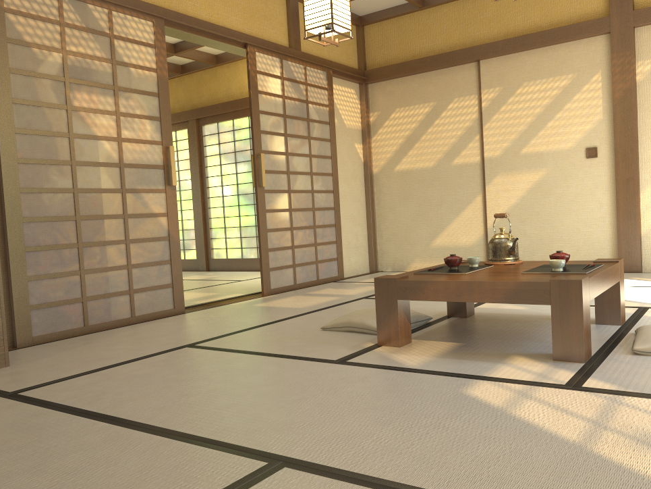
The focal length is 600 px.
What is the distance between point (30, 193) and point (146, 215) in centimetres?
86

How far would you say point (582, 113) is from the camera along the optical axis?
574 centimetres

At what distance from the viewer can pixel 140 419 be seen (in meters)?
2.10

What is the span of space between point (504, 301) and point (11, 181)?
2918mm

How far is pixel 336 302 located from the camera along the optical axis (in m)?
4.70

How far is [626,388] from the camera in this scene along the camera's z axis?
2122mm

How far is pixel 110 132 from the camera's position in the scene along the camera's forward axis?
4187 mm

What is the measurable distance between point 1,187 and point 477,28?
15.9 feet

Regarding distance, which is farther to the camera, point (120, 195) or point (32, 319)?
point (120, 195)

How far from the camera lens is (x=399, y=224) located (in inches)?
276

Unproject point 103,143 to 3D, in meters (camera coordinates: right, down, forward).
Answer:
(-1.53, -0.70, 4.14)

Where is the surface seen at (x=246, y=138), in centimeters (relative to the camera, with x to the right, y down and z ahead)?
(-109, -145, 826)

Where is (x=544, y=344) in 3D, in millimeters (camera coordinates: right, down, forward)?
(1048, 480, 2860)

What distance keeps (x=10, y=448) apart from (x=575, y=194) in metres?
5.35

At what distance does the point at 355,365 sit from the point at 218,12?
12.3ft

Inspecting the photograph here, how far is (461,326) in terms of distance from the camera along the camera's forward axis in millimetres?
3433

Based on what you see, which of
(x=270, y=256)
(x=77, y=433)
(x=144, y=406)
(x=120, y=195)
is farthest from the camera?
(x=270, y=256)

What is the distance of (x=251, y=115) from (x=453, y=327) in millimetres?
2917

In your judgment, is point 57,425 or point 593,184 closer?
point 57,425

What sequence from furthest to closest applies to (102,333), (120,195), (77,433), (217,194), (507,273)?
(217,194)
(120,195)
(102,333)
(507,273)
(77,433)

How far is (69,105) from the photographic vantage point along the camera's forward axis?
3933mm

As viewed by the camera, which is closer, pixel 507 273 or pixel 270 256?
pixel 507 273

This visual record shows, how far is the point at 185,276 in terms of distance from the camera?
26.5 feet
